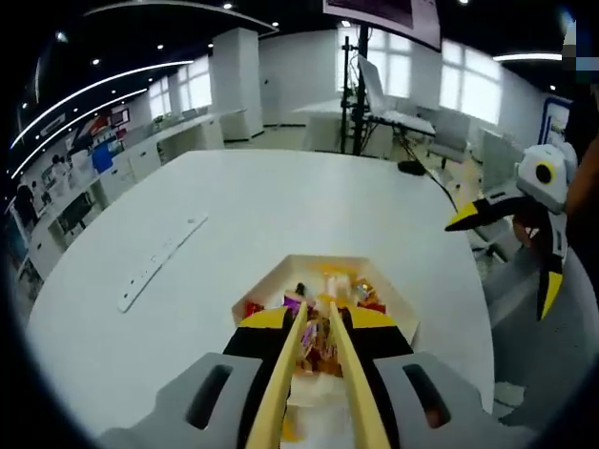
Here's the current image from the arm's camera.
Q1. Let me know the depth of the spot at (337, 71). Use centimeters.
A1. About 323.9 cm.

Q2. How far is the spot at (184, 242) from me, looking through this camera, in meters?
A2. Somewhere near 0.373 m.

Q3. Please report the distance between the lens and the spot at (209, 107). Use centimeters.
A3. About 396.6 cm.

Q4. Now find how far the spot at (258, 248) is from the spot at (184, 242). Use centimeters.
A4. Roughly 17.2 cm.

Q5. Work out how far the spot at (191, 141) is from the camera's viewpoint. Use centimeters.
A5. 247.2 cm, roughly.

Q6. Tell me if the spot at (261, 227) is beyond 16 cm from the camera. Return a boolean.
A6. true

